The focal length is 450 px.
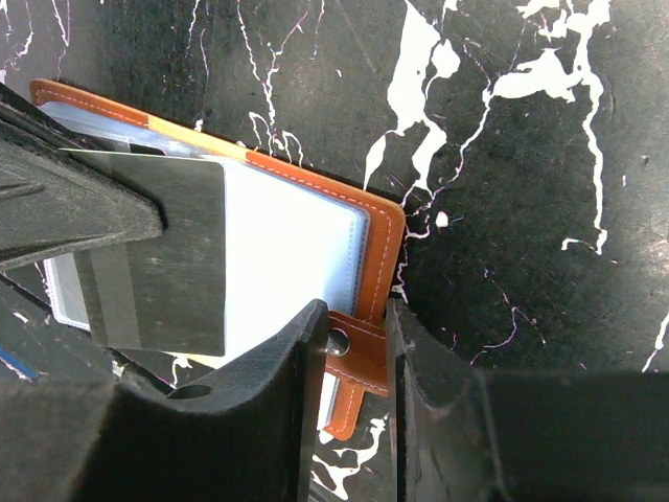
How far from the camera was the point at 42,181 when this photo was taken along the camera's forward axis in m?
0.145

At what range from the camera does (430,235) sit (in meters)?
0.135

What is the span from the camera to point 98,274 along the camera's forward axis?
17.5cm

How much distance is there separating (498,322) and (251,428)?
0.096 m

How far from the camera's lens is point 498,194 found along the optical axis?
0.121m

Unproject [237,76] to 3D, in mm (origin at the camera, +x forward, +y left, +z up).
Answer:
(146, 30, 55)

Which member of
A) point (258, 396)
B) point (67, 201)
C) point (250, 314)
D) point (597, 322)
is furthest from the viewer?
point (250, 314)

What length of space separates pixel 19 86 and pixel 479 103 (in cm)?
18.8

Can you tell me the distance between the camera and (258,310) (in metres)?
0.169

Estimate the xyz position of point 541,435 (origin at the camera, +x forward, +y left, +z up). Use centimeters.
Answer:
(3.0, -1.4, -1.3)

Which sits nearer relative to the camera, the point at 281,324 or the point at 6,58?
the point at 281,324

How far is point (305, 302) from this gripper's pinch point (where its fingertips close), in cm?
1.9

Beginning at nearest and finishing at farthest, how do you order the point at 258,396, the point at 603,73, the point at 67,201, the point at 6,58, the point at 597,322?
the point at 258,396, the point at 603,73, the point at 597,322, the point at 67,201, the point at 6,58

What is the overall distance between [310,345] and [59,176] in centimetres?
9.6

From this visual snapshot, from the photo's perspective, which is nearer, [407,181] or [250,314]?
[407,181]

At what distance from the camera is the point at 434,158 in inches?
4.94

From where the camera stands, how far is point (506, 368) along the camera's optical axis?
13.9cm

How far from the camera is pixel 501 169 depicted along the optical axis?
11.8 cm

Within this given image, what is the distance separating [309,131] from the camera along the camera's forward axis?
14.1cm

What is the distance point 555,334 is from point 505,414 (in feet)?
0.363

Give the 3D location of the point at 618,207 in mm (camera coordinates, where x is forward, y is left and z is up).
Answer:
(107, -71, 11)

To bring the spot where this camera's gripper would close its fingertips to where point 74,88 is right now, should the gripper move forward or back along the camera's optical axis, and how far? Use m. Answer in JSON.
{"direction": "forward", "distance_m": 0.031}

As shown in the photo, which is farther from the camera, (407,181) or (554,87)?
(407,181)

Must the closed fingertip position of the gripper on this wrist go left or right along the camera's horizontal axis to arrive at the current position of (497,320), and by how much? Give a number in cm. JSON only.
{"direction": "right", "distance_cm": 4.3}

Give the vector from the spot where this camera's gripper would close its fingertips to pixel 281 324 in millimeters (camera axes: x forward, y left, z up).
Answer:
(19, 26, -8)

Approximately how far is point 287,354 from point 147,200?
9.1cm

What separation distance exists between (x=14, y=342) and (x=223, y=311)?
8.35 inches
